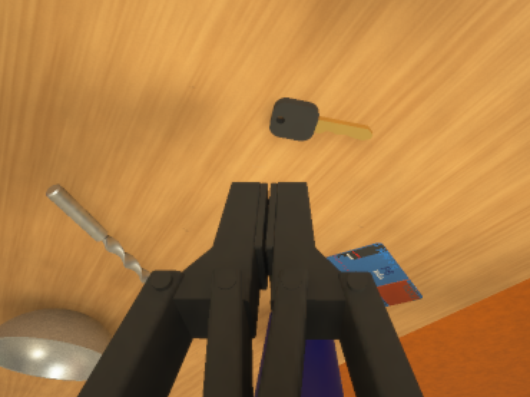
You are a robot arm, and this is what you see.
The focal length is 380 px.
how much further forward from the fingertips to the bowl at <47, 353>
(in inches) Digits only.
1.7
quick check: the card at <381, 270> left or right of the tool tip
right
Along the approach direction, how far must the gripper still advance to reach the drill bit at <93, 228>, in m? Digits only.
0.051
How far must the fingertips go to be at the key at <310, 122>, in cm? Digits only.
5.5
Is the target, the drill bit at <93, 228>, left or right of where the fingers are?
left
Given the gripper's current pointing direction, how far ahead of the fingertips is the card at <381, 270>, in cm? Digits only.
5.7
